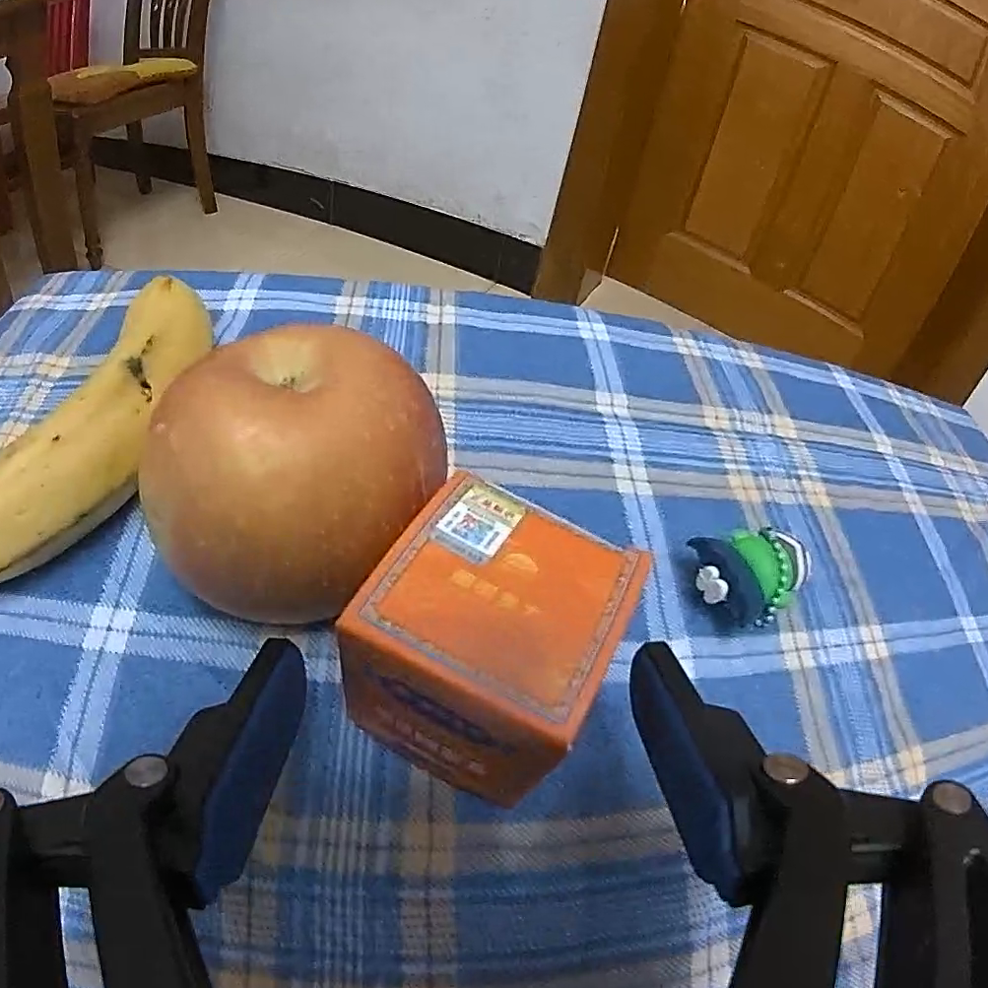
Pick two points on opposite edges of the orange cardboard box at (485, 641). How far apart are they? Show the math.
True span: about 4.3 cm
Opposite edges: (361, 585), (598, 692)
Span in pixels = sqrt((598 - 361)^2 + (692 - 585)^2) = 260 px
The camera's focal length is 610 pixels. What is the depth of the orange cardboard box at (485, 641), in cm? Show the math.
Distance from the camera = focal length * true span / span in pixels = 610 * 4.3 / 260 = 10.1 cm
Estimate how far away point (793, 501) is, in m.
0.21
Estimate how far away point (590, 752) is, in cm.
13.6
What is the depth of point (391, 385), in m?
0.12
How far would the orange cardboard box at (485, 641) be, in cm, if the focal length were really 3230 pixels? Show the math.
Distance from the camera = focal length * true span / span in pixels = 3230 * 4.3 / 260 = 53.4 cm
